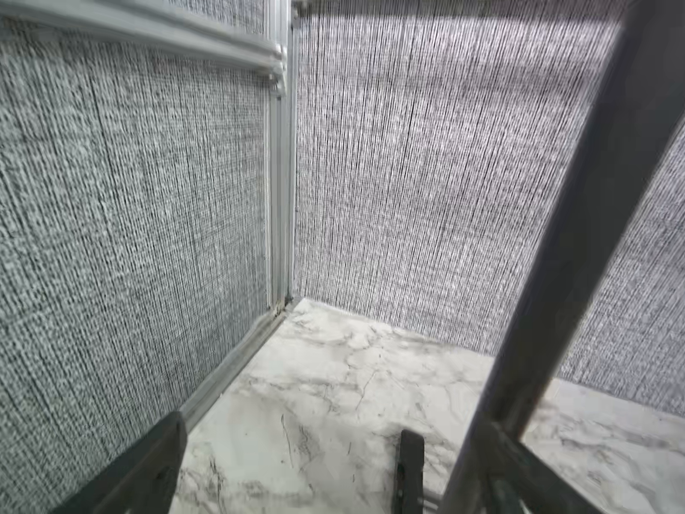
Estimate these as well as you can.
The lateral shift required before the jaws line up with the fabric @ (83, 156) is 203 mm left.
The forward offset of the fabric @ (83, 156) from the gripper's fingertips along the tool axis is 194 mm.
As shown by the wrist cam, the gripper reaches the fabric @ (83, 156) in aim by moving up.
